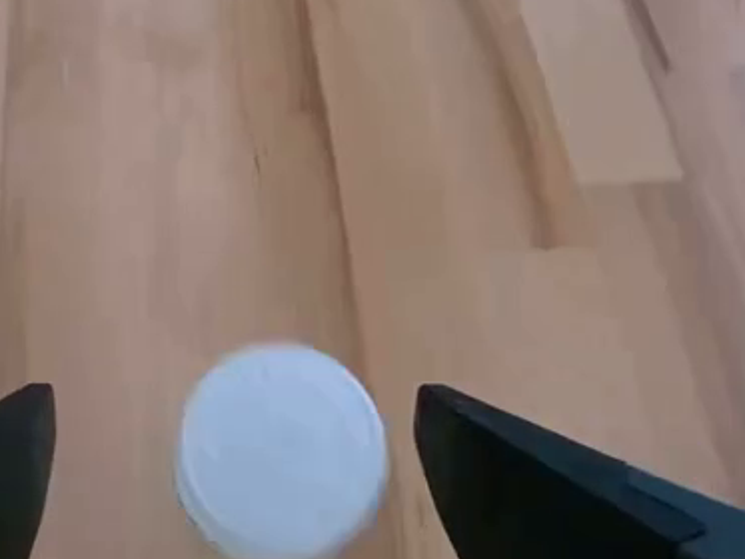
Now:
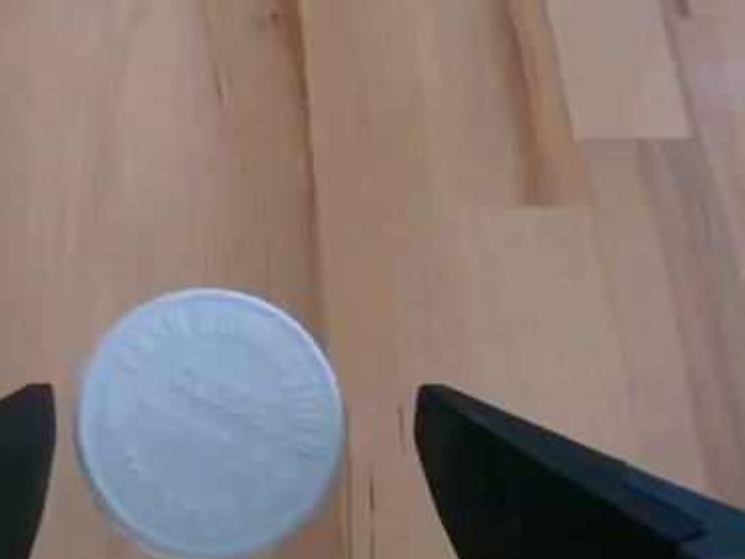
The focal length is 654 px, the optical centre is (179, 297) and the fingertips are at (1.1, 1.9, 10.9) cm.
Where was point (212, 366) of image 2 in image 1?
[276, 408]
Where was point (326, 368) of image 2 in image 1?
[366, 402]
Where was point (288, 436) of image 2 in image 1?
[339, 459]
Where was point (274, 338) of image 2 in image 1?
[323, 381]
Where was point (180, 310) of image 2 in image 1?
[244, 365]
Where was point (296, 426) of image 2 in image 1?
[345, 450]
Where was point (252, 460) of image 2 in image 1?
[312, 478]
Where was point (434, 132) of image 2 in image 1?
[450, 191]
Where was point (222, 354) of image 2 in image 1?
[281, 398]
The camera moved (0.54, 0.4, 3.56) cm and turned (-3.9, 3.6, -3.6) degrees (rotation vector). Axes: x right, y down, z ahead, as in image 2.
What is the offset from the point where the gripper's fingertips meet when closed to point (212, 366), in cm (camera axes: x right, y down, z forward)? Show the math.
In image 1: (276, 408)
Lens distortion: small
Without the rotation = (276, 408) rotated by (3.9, -3.6, 3.6) degrees = (228, 367)
Disparity in x = 228 − 212 = 16 px
Pixels from centre = 228 − 179 = 49 px
Depth = (focal length × move right − pixels from centre × move ahead) / disparity = (654 × 0.54 − 49 × 3.56) / 16 = (353.16 − 174.44) / 16 = 178.72 / 16 = 11.2 cm
Right of the camera = (x − centre x) × depth / focal length = (212 − 179) × 11.2 / 654 = 0.6 cm
Down from the camera = (y − centre y) × depth / focal length = (366 − 297) × 11.2 / 654 = 1.2 cm
Offset = (right, down, depth) − fingertips = (0.6, 1.2, 11.2) − (1.1, 1.9, 10.9) = (-0.5, -0.7, 0.3) cm
Would closing now pinch that exact spot? yes
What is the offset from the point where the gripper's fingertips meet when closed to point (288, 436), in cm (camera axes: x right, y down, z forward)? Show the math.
In image 1: (339, 459)
Lens distortion: small, but the point shifts too little to triangulate reliably
Estimated depth ≈ 10.2 cm
Right of the camera = (x − centre x) × depth / focal length = (288 − 179) × 10.2 / 654 = 1.7 cm
Down from the camera = (y − centre y) × depth / focal length = (436 − 297) × 10.2 / 654 = 2.2 cm
Offset = (right, down, depth) − fingertips = (1.7, 2.2, 10.2) − (1.1, 1.9, 10.9) = (0.6, 0.3, -0.7) cm
Would closing now pinch that exact spot? yes
